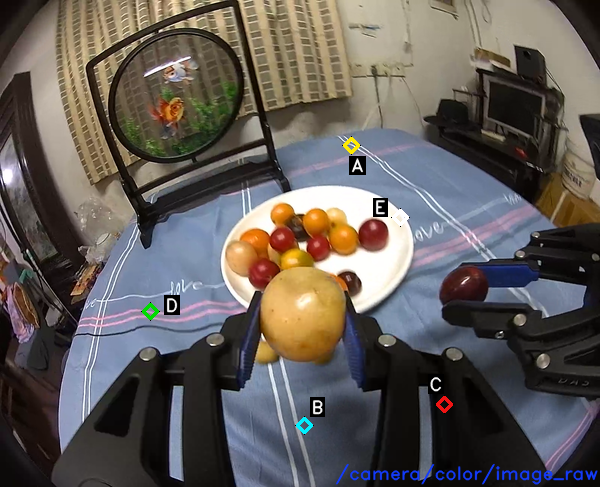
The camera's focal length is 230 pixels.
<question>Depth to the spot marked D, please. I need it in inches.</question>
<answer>10.8 inches or so.</answer>
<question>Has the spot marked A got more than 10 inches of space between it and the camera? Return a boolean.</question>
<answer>true</answer>
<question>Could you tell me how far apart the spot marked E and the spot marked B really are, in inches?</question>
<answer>~10.9 inches</answer>
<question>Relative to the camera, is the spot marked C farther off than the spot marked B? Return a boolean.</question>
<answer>false</answer>
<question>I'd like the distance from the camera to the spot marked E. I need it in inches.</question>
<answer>11.6 inches or so.</answer>
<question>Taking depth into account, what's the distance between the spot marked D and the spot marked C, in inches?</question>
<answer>I'd say 13.9 inches.</answer>
